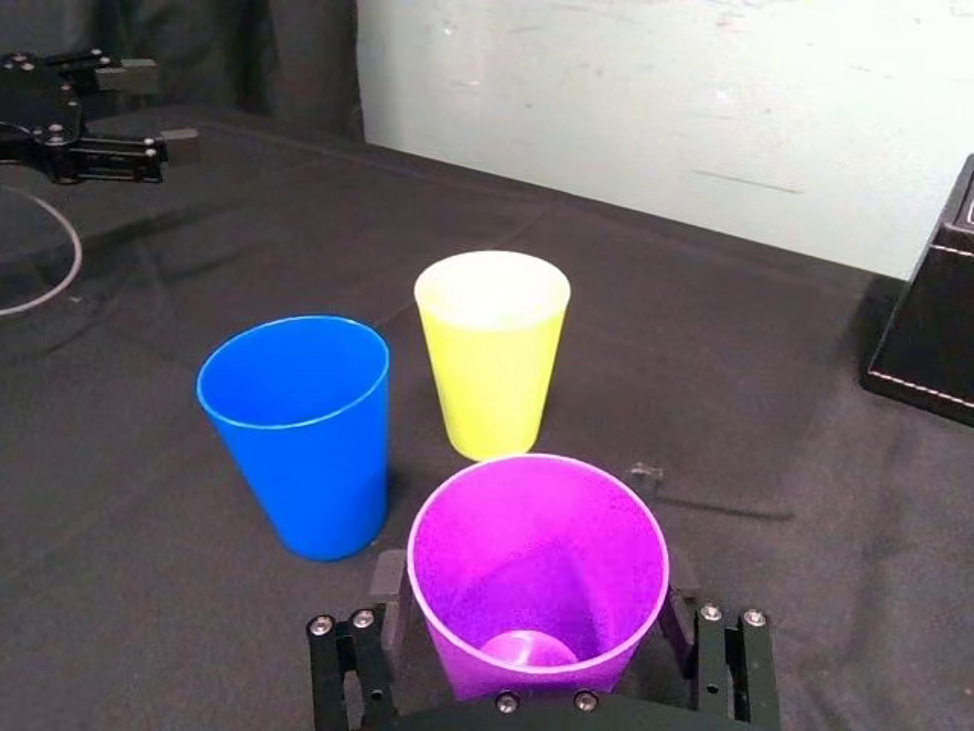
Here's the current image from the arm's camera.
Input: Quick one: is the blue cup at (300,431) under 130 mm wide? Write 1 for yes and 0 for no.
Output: 1
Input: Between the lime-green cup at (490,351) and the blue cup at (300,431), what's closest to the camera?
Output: the blue cup
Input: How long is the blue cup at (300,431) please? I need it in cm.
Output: 9.2 cm
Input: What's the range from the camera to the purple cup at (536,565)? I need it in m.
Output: 0.184 m
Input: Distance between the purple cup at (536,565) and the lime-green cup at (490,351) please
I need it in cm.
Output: 8.2 cm
